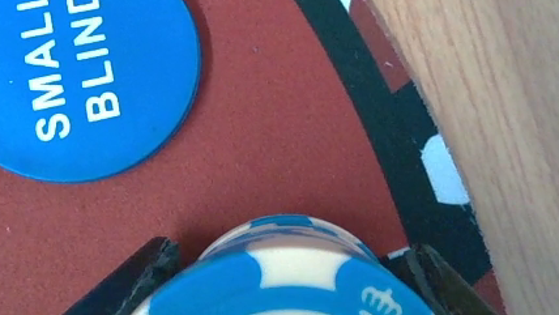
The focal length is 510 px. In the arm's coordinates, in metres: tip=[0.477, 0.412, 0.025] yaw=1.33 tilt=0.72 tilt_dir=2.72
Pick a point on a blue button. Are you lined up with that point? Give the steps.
Blue button: pixel (72, 54)
Going straight down, the gripper lands at: (293, 262)
Gap right in the picture ≈ -0.043 m
Gap up in the picture ≈ 0.040 m
Picture right, in the arm's axes = (cos(yaw), sin(yaw)) = (cos(1.33), sin(1.33)) = (0.238, 0.971)
Picture up, in the arm's axes = (-sin(yaw), cos(yaw)) = (-0.971, 0.238)
Move = gap right × picture right + gap up × picture up = -0.043 × (0.238, 0.971) + 0.040 × (-0.971, 0.238) = (-0.049, -0.032) m
Target = tip + move = (0.477, 0.412) + (-0.049, -0.032) = (0.428, 0.380) m
Distance to move = √((-0.049)² + (-0.032)²) = 0.059 m
Lined up (within 0.02 m)? 0.059 ≥ 0.02, so no
